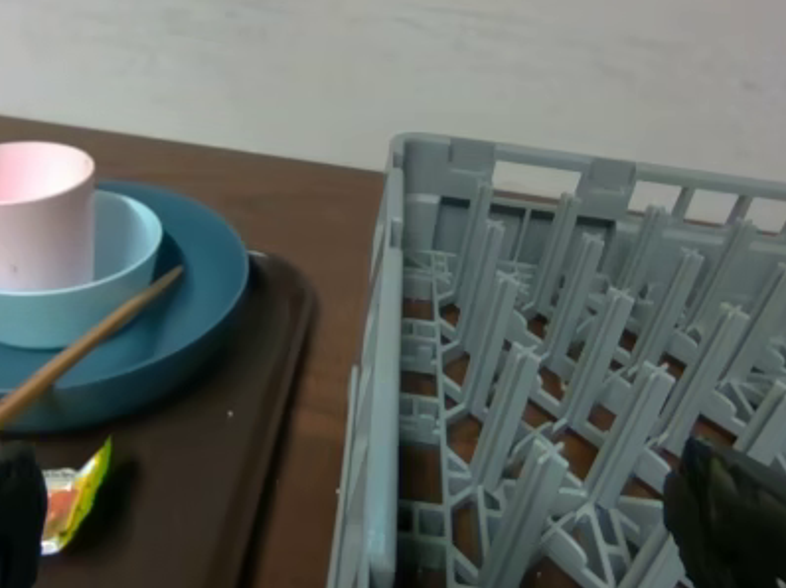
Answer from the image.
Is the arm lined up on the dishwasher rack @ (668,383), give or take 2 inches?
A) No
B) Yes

A)

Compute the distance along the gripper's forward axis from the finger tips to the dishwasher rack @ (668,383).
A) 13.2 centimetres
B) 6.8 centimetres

A)

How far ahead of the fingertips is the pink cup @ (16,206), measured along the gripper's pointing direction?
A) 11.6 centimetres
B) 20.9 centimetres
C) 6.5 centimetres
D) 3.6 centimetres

B)

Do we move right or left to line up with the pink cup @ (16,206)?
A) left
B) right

A)

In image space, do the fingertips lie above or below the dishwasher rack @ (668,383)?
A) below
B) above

A)

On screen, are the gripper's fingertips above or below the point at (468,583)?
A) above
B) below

A)

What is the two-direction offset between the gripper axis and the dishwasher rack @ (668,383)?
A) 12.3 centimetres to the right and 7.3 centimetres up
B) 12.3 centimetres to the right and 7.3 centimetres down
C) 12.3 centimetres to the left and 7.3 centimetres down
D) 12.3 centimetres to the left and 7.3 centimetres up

B)

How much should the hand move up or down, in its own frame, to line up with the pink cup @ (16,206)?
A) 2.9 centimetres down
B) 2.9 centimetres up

A)

